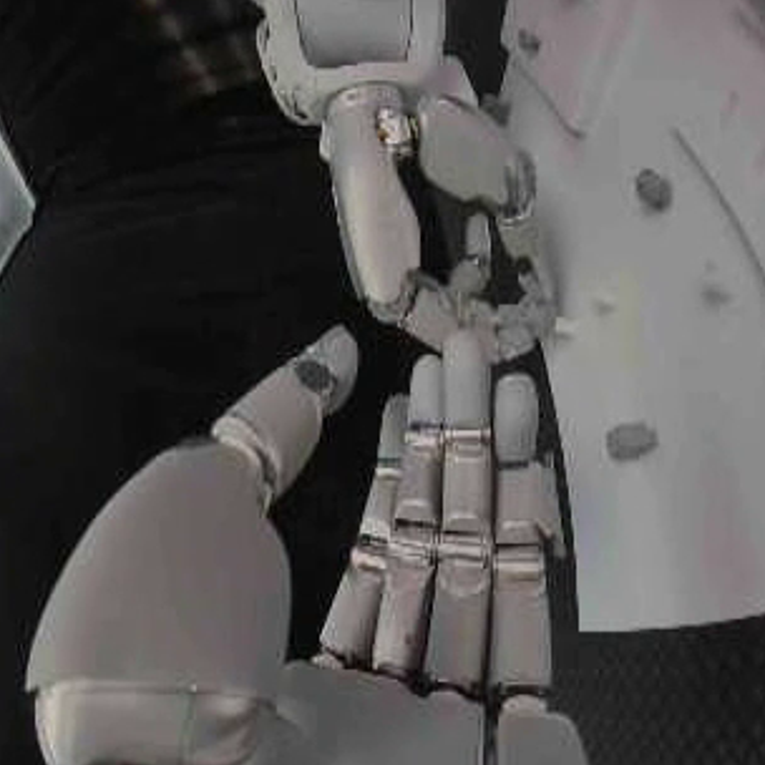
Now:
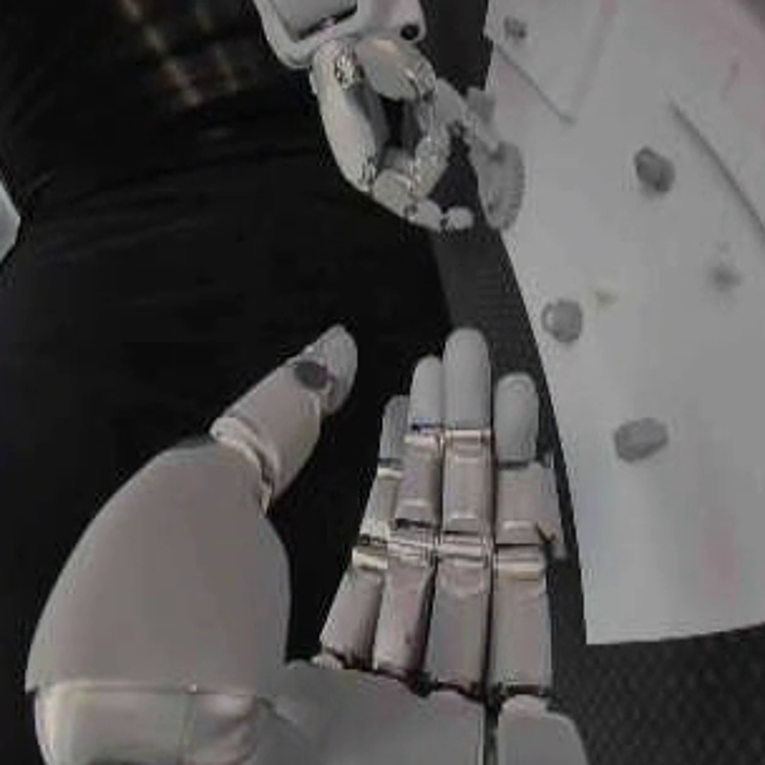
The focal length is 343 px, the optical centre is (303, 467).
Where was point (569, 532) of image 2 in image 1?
[567, 529]
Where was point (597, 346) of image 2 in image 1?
[597, 351]
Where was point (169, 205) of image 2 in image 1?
[183, 192]
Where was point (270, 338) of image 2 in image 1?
[282, 328]
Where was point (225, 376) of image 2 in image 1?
[236, 363]
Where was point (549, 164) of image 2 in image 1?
[557, 174]
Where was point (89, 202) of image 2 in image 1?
[103, 187]
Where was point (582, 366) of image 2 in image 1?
[582, 369]
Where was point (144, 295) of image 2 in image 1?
[157, 281]
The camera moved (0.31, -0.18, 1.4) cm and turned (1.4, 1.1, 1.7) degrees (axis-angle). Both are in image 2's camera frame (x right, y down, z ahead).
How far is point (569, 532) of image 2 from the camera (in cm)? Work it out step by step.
Same point in image 1: (567, 529)
Lens distortion: too large to triangulate
Depth by eye ~ 18.8 cm
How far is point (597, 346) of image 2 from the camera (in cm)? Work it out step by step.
Same point in image 1: (597, 351)
Lens distortion: too large to triangulate
Depth by eye ~ 15.1 cm
